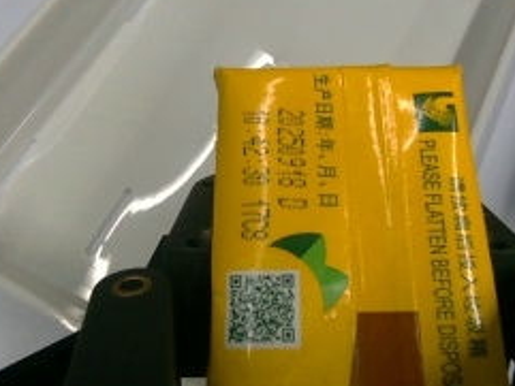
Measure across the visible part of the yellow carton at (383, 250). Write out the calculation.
Physical size ~ 4.3 cm
Endpoints: (212, 250), (488, 250)
Size in the image = 488 - 212 = 276 px
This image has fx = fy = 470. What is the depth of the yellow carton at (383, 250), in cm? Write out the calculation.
Distance from the camera = focal length * physical size / size in the image = 470 * 4.3 / 276 = 7.3 cm
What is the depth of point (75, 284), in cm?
21.1
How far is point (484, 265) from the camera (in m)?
0.072
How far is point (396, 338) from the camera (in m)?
0.069
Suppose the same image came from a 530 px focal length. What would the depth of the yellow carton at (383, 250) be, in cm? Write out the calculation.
Distance from the camera = focal length * physical size / size in the image = 530 * 4.3 / 276 = 8.3 cm
